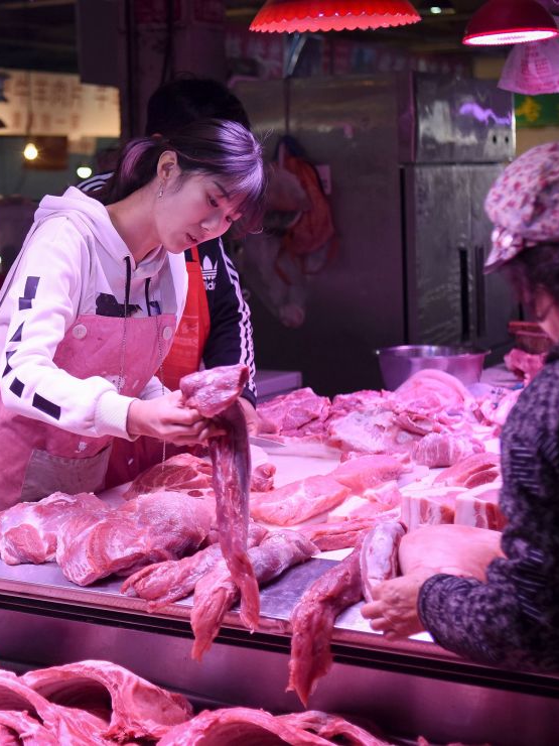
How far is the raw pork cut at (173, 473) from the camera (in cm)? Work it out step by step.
Opposite edges: (125, 491), (212, 486)
Actual size ≈ 24.7 cm
Size in the image = sqrt((212 - 125)^2 + (491 - 486)^2) = 87 px
Focal length ≈ 1160 px
Depth = focal length * actual size / size in the image = 1160 * 24.7 / 87 = 329.3 cm
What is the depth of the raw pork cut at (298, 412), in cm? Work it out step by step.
Opposite edges: (259, 417), (330, 404)
Actual size ≈ 27.2 cm
Size in the image = sqrt((330 - 259)^2 + (417 - 404)^2) = 72 px
Depth = focal length * actual size / size in the image = 1160 * 27.2 / 72 = 438.2 cm
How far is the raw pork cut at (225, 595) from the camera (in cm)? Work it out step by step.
Opposite edges: (191, 654), (311, 542)
Actual size ≈ 33.7 cm
Size in the image = sqrt((311 - 191)^2 + (654 - 542)^2) = 164 px
Depth = focal length * actual size / size in the image = 1160 * 33.7 / 164 = 238.4 cm
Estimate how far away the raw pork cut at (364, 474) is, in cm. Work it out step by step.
Opposite edges: (338, 482), (407, 456)
Actual size ≈ 21.1 cm
Size in the image = sqrt((407 - 338)^2 + (482 - 456)^2) = 74 px
Depth = focal length * actual size / size in the image = 1160 * 21.1 / 74 = 330.8 cm
